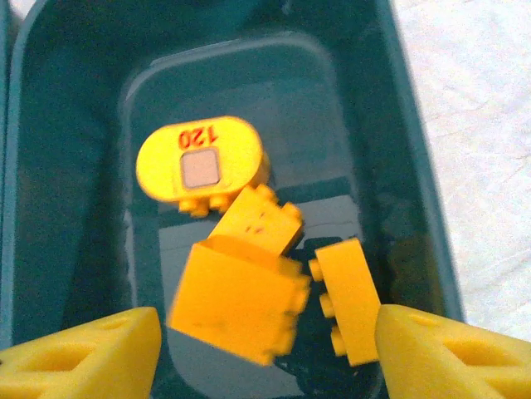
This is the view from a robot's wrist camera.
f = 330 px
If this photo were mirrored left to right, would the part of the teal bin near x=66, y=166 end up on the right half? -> yes
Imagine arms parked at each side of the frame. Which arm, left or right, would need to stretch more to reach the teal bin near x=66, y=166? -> right
